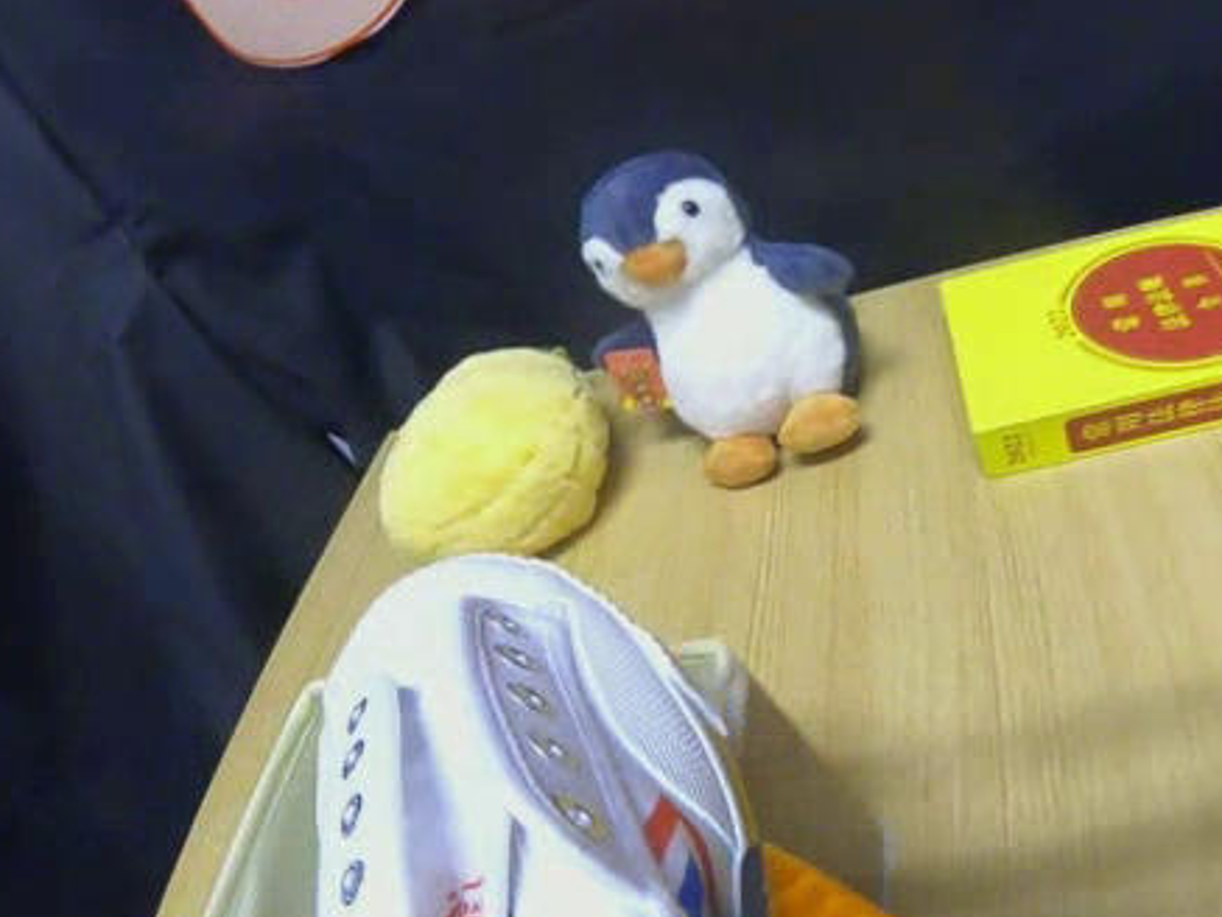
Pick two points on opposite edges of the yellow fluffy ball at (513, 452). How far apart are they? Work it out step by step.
Physical span ≈ 14.0 cm
Edges: (390, 452), (608, 452)
Span in pixels = 608 − 390 = 218 px
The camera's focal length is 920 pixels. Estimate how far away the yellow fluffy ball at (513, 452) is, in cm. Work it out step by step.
Depth = focal length × physical span / span in pixels = 920 × 14.0 / 218 = 59.1 cm
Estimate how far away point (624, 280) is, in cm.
52.8
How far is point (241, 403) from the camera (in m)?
0.97
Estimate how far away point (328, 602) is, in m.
0.67
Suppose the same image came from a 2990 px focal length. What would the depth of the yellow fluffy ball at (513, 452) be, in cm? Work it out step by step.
Depth = focal length × physical span / span in pixels = 2990 × 14.0 / 218 = 192.0 cm
